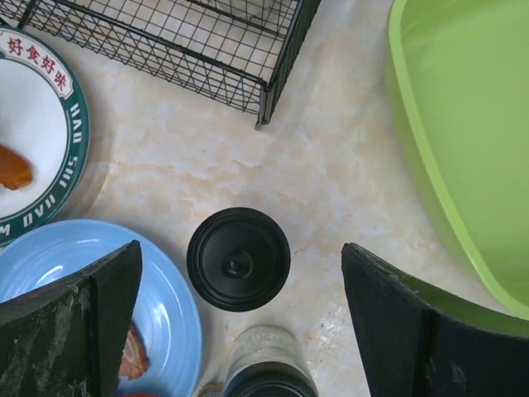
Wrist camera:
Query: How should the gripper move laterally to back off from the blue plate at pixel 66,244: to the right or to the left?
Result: right
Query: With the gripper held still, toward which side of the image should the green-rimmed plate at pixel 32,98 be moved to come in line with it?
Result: right
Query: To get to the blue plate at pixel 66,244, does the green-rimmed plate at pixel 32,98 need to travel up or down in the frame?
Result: down
